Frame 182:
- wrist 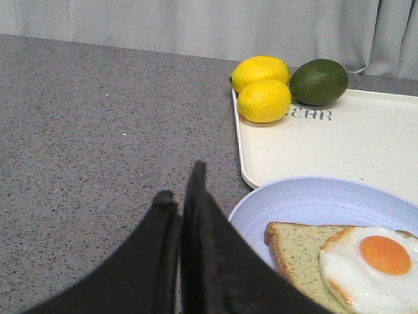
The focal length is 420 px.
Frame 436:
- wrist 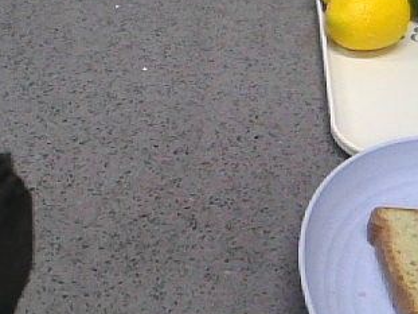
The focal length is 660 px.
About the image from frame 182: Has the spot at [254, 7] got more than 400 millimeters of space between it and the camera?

yes

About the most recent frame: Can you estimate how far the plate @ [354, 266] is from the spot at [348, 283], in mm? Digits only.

12

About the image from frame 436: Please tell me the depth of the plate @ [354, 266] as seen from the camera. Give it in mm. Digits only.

360

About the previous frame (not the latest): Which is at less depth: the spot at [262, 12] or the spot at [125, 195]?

spot at [125, 195]

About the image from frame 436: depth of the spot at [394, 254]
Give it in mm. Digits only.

343

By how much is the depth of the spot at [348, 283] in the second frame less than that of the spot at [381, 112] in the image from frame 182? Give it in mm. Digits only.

277

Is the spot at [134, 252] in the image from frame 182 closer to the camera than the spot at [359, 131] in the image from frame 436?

yes

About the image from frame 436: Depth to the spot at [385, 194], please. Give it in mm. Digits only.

394

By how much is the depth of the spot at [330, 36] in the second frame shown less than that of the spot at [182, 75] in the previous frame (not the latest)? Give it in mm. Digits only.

106

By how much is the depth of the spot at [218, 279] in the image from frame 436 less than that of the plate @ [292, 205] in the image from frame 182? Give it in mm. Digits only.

63

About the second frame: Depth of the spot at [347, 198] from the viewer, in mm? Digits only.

380

